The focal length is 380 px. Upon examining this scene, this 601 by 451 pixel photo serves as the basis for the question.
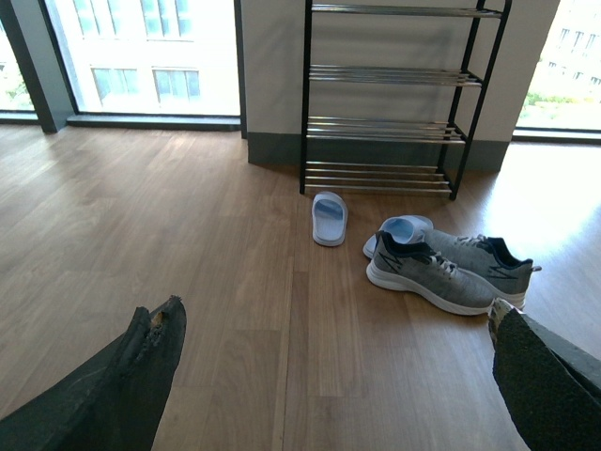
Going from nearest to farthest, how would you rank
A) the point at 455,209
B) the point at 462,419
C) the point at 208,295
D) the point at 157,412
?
the point at 157,412, the point at 462,419, the point at 208,295, the point at 455,209

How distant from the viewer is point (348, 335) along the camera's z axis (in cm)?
72.9

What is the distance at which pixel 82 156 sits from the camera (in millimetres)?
1471

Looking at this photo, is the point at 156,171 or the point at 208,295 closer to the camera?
the point at 208,295

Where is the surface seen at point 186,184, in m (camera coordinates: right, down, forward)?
(-0.382, -0.156, 1.260)

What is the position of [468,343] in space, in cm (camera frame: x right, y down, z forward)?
(32.2, 21.6, 71.4)

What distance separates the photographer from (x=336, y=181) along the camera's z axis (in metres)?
1.282

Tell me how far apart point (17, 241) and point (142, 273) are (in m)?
0.397

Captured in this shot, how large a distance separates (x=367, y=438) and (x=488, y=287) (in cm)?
39.4

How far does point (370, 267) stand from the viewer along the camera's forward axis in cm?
83.4

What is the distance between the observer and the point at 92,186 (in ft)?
4.110

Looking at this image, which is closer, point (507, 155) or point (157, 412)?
point (157, 412)

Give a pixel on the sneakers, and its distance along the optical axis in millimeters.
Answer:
[430,276], 766 millimeters

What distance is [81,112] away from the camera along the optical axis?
1.881m

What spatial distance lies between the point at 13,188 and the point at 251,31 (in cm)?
93.3

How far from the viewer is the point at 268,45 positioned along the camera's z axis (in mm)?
1158

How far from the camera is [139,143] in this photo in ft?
5.220

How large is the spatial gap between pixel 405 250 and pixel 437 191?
48.9cm

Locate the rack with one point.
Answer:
(387,129)
